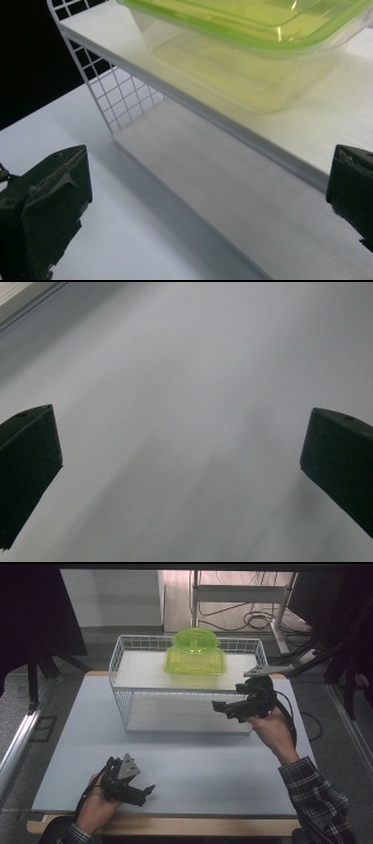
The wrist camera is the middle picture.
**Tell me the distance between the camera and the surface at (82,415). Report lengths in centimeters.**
Depth: 14.2 cm.

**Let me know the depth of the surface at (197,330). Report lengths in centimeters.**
Close to 16.7 cm.

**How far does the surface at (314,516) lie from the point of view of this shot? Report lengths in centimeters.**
Roughly 11.8 cm.

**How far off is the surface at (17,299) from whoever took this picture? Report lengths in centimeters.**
The surface at (17,299) sits about 16.7 cm away.

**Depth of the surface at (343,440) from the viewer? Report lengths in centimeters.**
7.9 cm from the camera.

